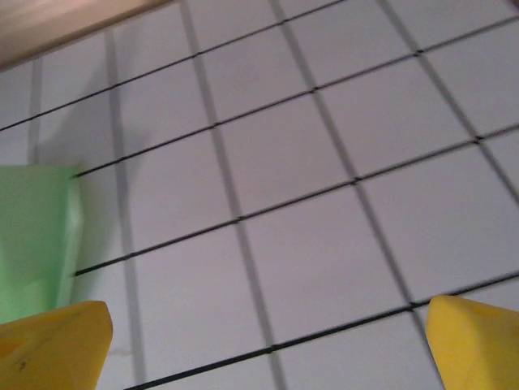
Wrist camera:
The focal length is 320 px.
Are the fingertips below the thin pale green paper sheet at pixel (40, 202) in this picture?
yes

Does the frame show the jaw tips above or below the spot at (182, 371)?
above

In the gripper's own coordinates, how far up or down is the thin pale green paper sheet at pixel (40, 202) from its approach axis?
down by 6.4 centimetres

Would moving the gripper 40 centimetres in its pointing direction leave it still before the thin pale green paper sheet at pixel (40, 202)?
no

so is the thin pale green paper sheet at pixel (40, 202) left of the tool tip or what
yes

